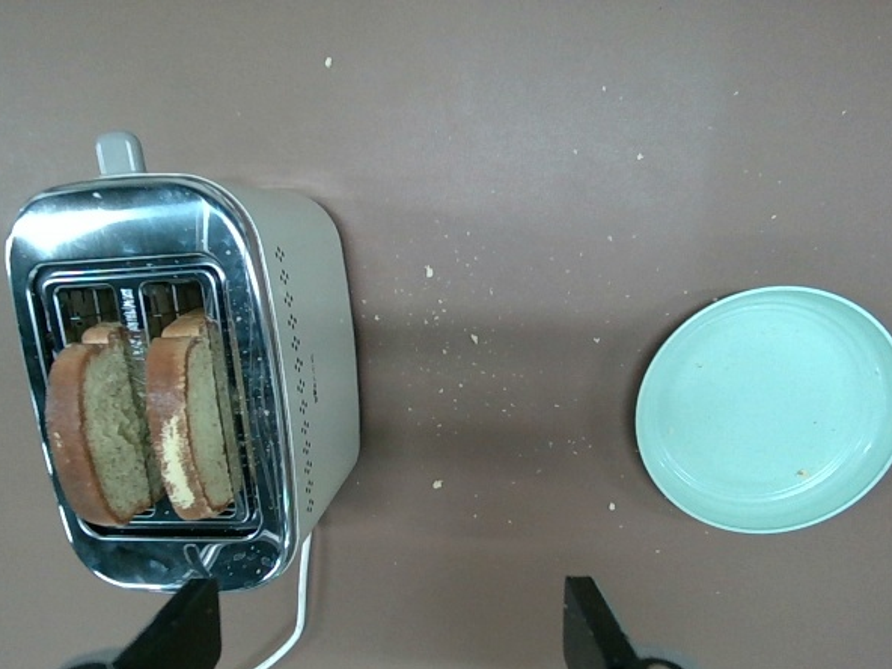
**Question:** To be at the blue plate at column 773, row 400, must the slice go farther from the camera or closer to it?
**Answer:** farther

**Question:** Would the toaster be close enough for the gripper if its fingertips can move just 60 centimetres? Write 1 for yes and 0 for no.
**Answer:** 1

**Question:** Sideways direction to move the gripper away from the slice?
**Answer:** right

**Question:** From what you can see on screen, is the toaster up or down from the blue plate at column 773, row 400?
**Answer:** up

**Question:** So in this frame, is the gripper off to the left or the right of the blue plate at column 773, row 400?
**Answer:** left

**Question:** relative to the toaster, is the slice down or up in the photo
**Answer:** down

